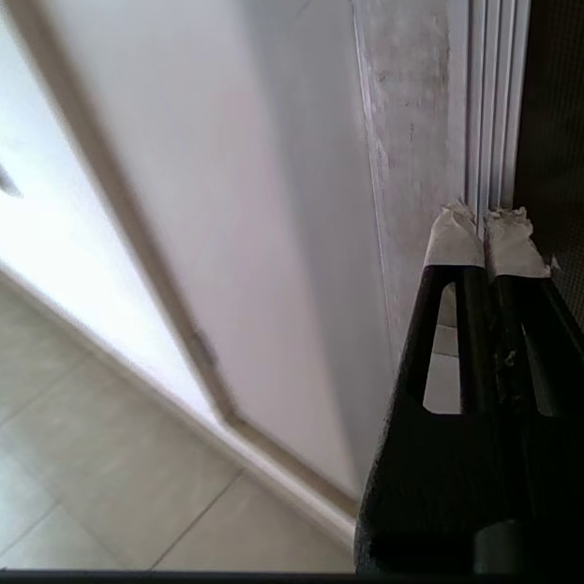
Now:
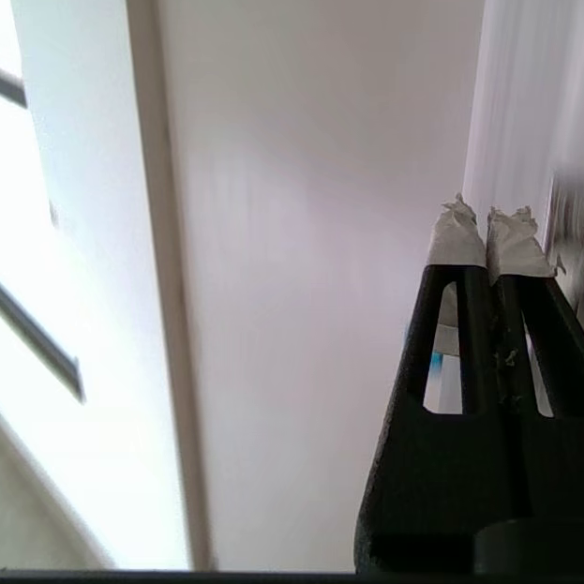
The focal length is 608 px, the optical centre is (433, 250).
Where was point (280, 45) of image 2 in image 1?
out of view
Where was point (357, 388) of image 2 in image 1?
[257, 97]
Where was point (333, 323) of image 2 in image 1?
[198, 7]
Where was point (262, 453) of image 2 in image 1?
[190, 211]
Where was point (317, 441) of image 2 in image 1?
[238, 182]
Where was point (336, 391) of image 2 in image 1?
[236, 108]
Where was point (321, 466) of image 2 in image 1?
[251, 211]
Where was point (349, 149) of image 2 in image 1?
out of view
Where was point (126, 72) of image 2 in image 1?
out of view
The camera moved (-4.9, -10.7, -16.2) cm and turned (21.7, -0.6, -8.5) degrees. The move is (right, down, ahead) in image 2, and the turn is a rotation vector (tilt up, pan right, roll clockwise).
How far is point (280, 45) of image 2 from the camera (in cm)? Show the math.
In image 1: out of view, so can't triangulate
Depth: about 59.0 cm
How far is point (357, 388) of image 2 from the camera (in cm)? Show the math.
In image 1: (257, 97)
Lens distortion: small
With the camera's turn undone = (257, 97) rotated by (-21.7, 0.6, 8.5) degrees = (276, 307)
Disparity in x = 276 - 357 = -81 px
Pixels from centre = 276 - 433 = -157 px
Depth = (focal length * move right - pixels from centre * move ahead) / disparity = (608 * (-4.9) - (-157) * (-16.2)) / (-81) = (-2979.2 - 2543.4) / (-81) = -5522.6 / (-81) = 68.2 cm
